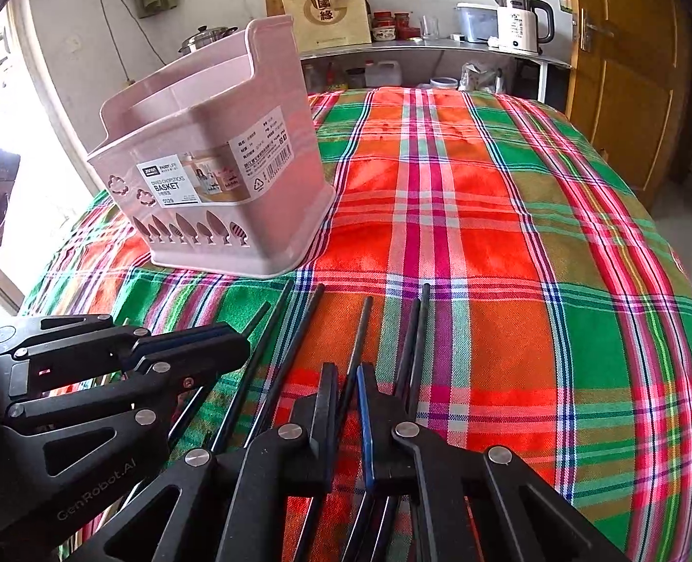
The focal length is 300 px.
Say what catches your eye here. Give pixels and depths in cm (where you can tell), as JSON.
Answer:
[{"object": "white kettle", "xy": [521, 20]}, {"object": "steel pot", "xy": [205, 37]}, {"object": "paper bag", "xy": [326, 15]}, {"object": "red-green plaid cloth", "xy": [515, 243], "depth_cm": 15.8}, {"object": "wooden door", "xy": [623, 69]}]

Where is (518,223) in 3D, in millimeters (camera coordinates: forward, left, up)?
(169, -112, 39)

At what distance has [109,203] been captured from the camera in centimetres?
33.4

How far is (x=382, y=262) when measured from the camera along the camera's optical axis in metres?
0.16

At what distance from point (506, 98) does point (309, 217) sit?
38.5 cm

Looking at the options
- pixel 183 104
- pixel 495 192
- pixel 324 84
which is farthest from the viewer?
pixel 324 84

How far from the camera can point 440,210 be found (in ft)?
0.61

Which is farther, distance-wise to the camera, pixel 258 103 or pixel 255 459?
pixel 258 103

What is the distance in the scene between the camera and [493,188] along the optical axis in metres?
0.20

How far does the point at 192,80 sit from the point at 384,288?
0.539 feet

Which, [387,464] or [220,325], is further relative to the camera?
[220,325]

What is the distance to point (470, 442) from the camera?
9.9 centimetres

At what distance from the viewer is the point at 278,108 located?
133 millimetres

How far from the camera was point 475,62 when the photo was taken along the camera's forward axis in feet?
3.01

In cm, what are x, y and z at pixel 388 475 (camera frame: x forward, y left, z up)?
(6.3, -1.1, -4.9)

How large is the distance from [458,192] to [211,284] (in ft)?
0.59

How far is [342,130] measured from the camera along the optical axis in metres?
0.30

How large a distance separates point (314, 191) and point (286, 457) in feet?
0.54
